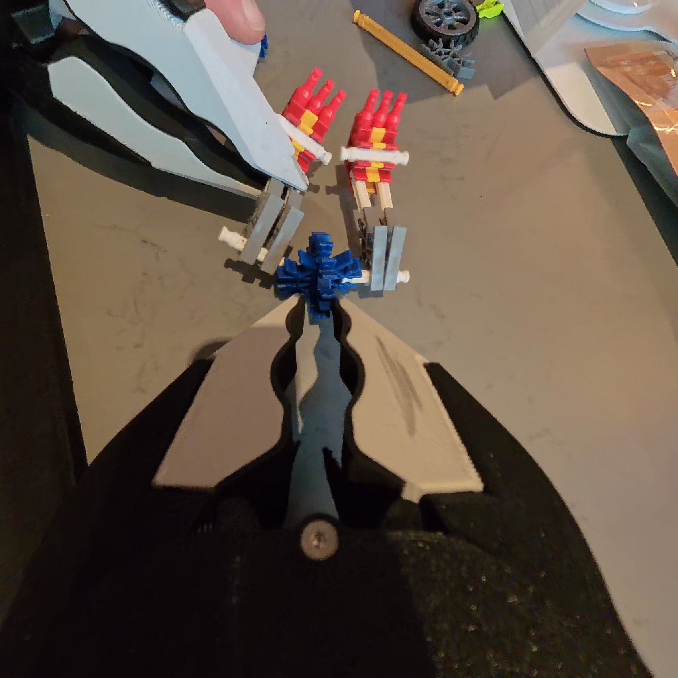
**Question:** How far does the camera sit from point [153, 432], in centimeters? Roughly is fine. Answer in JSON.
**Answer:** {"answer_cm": 7}

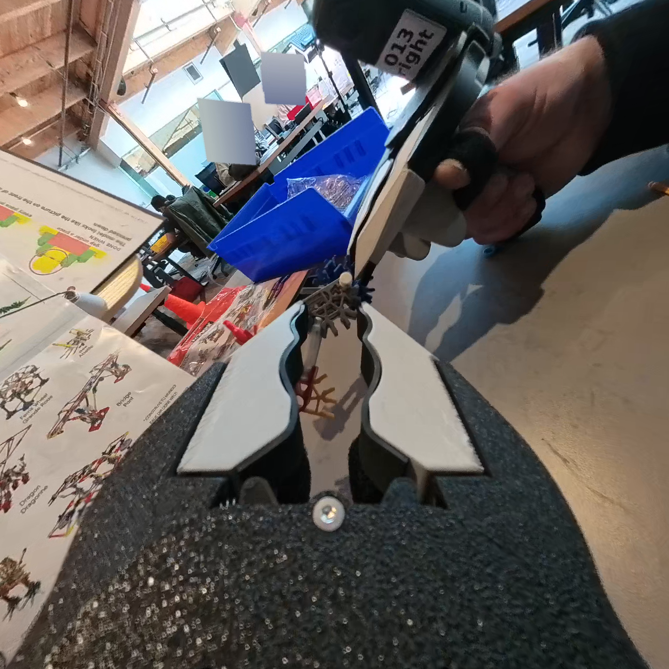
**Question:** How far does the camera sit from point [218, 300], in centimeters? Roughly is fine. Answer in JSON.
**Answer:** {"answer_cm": 60}

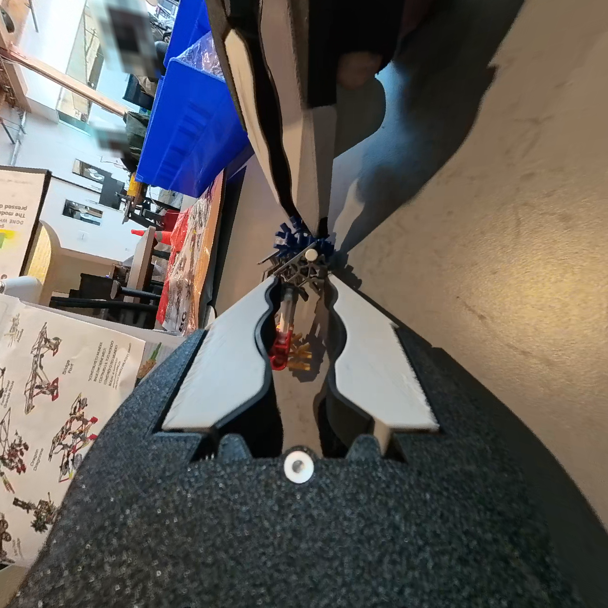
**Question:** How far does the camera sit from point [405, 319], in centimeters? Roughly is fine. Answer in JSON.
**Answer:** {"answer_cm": 12}

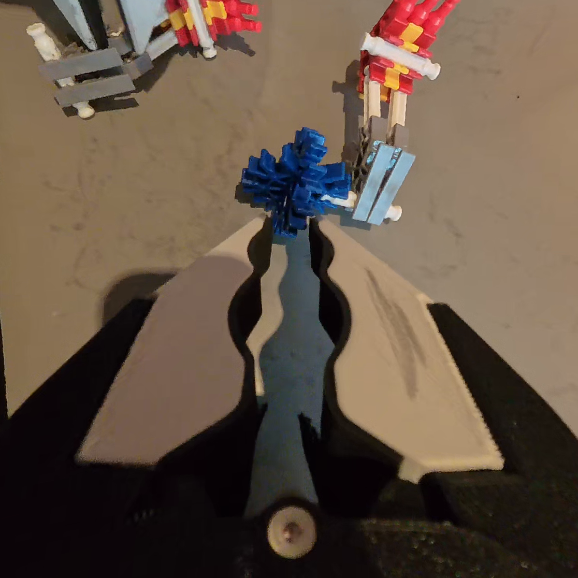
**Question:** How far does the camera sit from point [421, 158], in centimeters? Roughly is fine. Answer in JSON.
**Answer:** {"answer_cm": 18}

